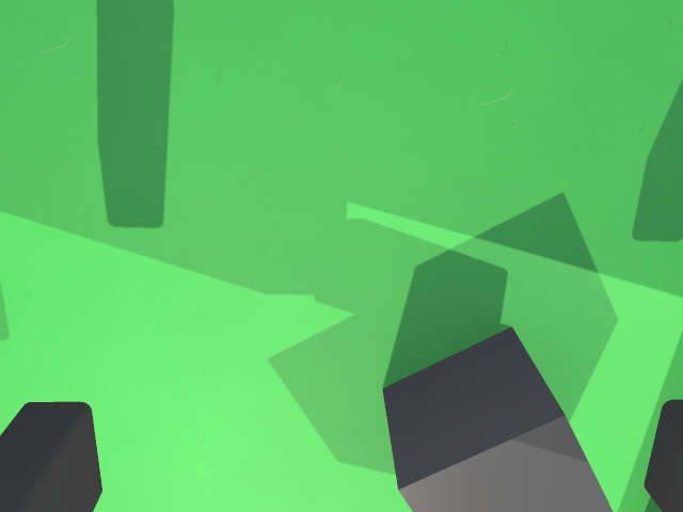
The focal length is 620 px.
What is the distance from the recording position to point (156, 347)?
4.62 inches

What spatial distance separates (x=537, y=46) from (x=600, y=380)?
66 millimetres

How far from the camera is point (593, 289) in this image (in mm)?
115

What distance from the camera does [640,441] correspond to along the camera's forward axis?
128mm

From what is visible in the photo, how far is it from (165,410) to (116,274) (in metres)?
0.03

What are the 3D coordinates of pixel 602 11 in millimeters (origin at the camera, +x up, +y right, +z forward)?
(39, 41, 97)

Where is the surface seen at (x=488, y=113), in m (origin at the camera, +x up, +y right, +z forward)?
(0.024, 0.024, 0.103)

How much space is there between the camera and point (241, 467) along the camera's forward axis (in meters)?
0.13

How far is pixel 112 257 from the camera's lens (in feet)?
0.36

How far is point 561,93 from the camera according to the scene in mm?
102

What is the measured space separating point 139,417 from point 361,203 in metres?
0.06

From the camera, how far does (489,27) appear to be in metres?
0.10

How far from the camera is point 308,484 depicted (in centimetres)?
13.0

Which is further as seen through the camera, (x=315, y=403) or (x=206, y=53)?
(x=315, y=403)

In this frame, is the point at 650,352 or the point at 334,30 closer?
the point at 334,30

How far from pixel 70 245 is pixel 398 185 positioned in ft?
0.19
